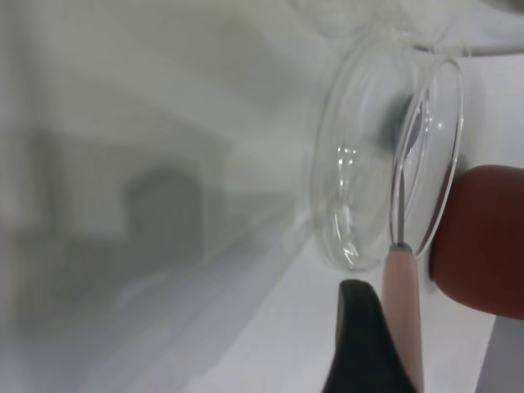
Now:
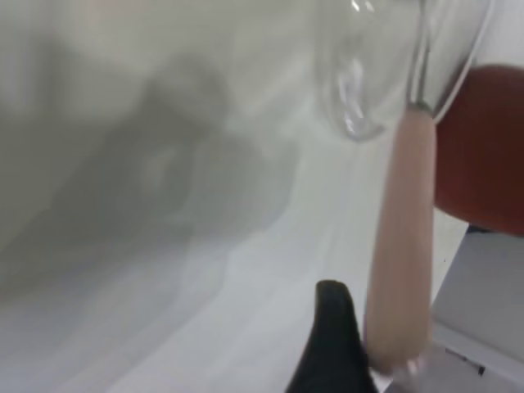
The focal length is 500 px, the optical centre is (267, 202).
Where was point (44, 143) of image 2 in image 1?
[123, 323]
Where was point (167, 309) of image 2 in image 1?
out of view
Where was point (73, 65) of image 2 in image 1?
[141, 265]
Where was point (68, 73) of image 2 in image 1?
[138, 271]
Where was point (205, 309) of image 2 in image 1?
out of view
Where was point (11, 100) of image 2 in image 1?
[102, 300]
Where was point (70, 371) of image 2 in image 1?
out of view
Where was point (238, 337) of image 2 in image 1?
out of view
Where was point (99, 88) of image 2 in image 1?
[159, 275]
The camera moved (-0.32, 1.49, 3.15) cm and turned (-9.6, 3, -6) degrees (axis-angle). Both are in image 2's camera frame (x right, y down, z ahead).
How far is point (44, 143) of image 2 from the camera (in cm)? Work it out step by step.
In image 1: (123, 323)
Lens distortion: small
With the camera's turn undone = (123, 323) rotated by (9.6, -3, 6) degrees = (90, 222)
Disparity in y = 222 - 143 = 79 px
Pixels from centre = 222 - 202 = 20 px
Depth = (focal length × move down - pixels from centre × move ahead) / disparity = (500 × 1.49 - 20 × 3.15) / 79 = (745 - 63) / 79 = 682 / 79 = 8.6 cm
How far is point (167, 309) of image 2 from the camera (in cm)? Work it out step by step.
In image 1: out of view, so can't triangulate
Estimated depth ≈ 14.6 cm
